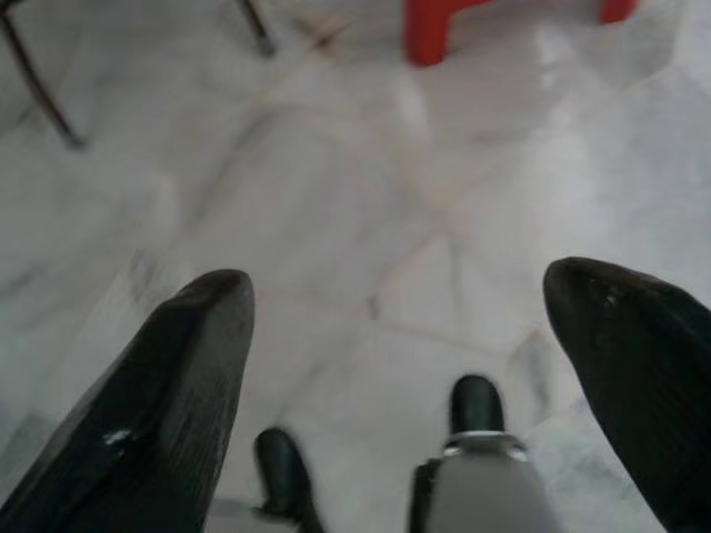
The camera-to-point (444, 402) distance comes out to 616 mm.
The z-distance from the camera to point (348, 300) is 675 mm.
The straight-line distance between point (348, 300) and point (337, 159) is 247 mm.
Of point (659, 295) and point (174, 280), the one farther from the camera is point (174, 280).
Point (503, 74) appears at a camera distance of 760 mm.
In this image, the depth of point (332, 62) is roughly 788 mm.
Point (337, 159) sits 761 mm from the camera.
